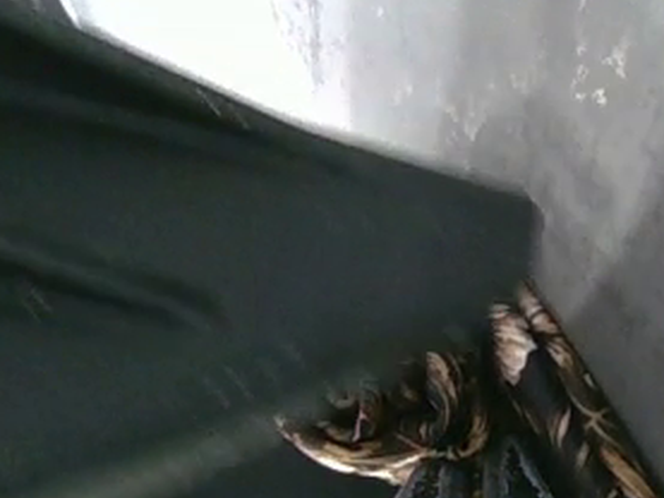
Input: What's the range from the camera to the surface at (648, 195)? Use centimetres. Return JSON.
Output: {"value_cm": 9.4}
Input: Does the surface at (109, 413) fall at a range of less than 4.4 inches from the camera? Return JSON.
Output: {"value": true}
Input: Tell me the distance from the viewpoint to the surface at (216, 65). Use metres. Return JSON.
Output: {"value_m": 0.257}
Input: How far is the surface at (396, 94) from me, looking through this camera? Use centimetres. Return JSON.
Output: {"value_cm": 14.9}
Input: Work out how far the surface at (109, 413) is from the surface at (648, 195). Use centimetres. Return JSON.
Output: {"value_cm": 5.7}
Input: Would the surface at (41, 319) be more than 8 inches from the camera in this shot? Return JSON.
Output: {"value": false}
